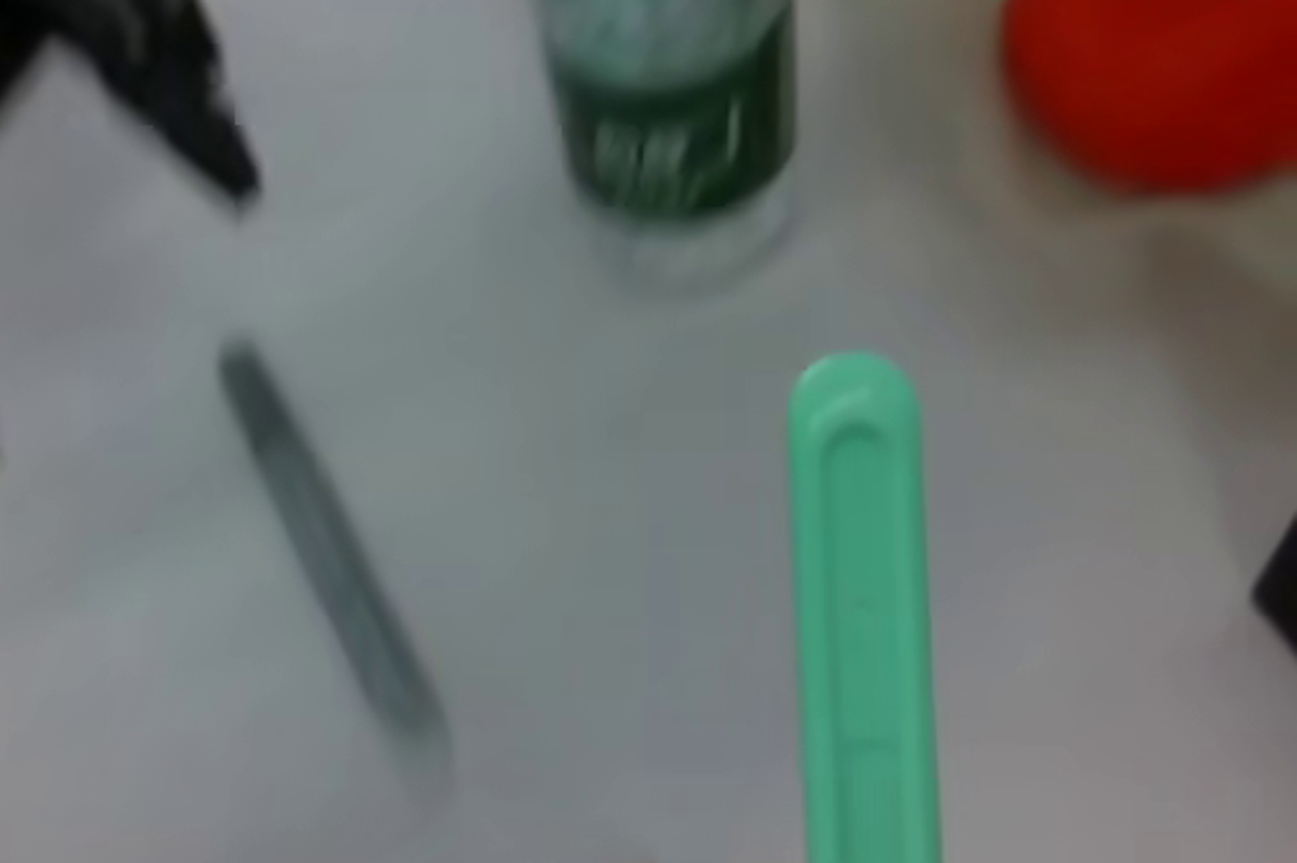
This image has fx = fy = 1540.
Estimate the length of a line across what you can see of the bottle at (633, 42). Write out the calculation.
True size ≈ 5.6 cm
Edges: (545, 42), (792, 42)
Size in pixels = 792 − 545 = 247 px
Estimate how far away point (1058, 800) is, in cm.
32.9
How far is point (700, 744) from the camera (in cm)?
34.7
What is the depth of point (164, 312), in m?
0.43
